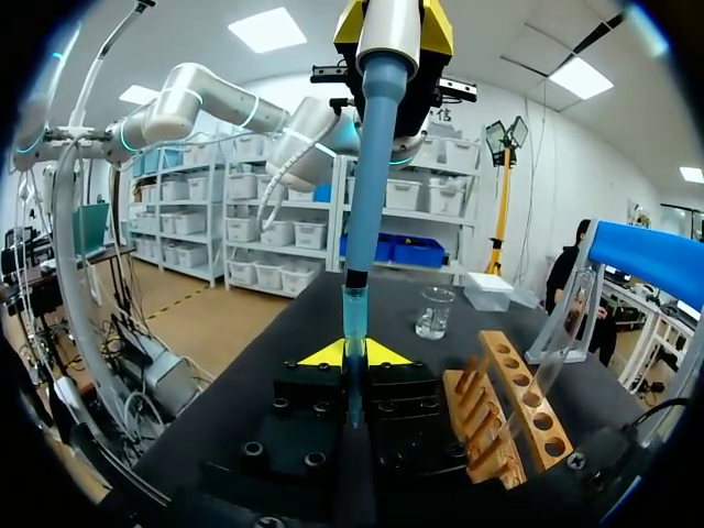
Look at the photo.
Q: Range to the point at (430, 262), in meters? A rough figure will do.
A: About 1.79 m
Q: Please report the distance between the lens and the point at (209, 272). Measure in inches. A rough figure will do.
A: About 90 in
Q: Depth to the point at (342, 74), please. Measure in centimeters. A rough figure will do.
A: About 15 cm
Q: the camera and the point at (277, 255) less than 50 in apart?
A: No
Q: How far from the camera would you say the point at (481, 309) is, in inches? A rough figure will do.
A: About 21 in
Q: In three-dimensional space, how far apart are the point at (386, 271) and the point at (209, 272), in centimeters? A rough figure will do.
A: About 197 cm
